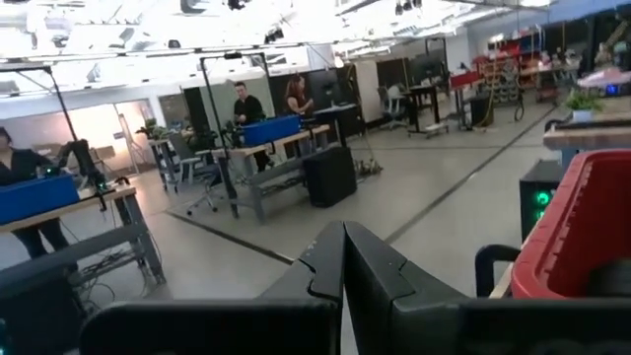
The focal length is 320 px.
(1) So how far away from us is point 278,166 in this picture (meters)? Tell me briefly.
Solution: 3.57 m from the camera.
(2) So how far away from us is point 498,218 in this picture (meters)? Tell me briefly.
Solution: 2.58 m from the camera.
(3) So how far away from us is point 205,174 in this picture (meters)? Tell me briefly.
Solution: 4.43 m from the camera.
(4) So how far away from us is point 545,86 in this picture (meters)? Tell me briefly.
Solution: 6.07 m from the camera.
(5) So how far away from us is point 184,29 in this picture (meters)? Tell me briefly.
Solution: 4.79 m from the camera.
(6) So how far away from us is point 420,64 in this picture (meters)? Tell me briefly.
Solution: 5.77 m from the camera.
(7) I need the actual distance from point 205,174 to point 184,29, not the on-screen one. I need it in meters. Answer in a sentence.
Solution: It comes to 2.27 m.
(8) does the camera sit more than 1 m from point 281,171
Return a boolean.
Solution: true
